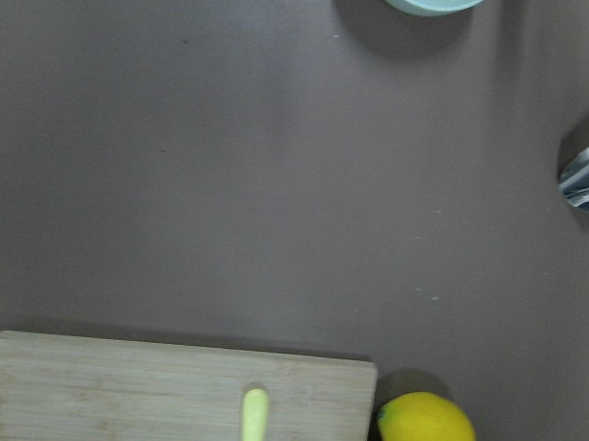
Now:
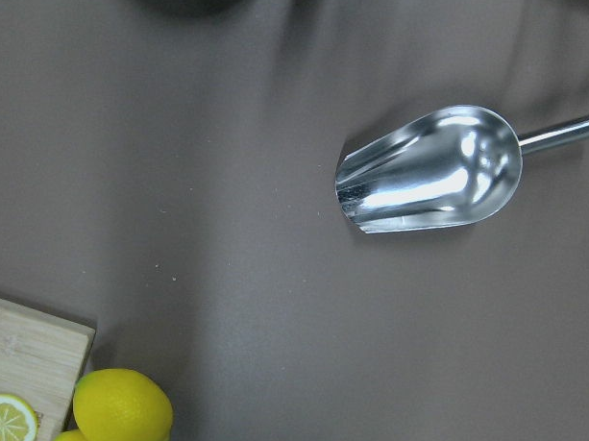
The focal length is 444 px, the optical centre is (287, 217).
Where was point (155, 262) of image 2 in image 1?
[415, 287]
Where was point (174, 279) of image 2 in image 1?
[434, 298]
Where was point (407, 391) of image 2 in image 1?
out of view
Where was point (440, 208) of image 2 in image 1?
out of view
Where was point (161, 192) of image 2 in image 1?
[412, 220]
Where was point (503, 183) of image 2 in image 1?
out of view
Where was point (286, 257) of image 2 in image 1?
[527, 256]
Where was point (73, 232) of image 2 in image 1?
[339, 274]
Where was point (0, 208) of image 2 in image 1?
[270, 266]
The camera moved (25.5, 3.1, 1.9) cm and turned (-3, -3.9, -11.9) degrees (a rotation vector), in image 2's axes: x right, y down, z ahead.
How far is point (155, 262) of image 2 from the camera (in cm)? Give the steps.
In image 1: (415, 287)
Lens distortion: small
Without the rotation = (415, 287) rotated by (3, 3.9, 11.9) degrees = (432, 293)
Disparity in x = 432 - 155 = 277 px
Pixels from centre = 432 - 287 = 145 px
Depth = (focal length · move right - pixels from centre · move ahead) / disparity = (444 · 25.5 - 145 · 1.9) / 277 = (11322 - 275.5) / 277 = 11046.5 / 277 = 39.9 cm
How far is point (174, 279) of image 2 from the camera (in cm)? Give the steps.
In image 1: (434, 298)
Lens distortion: small
Without the rotation = (434, 298) rotated by (3, 3.9, 11.9) degrees = (449, 308)
Disparity in x = 449 - 174 = 275 px
Pixels from centre = 449 - 287 = 162 px
Depth = (focal length · move right - pixels from centre · move ahead) / disparity = (444 · 25.5 - 162 · 1.9) / 275 = (11322 - 307.8) / 275 = 11014.2 / 275 = 40.1 cm
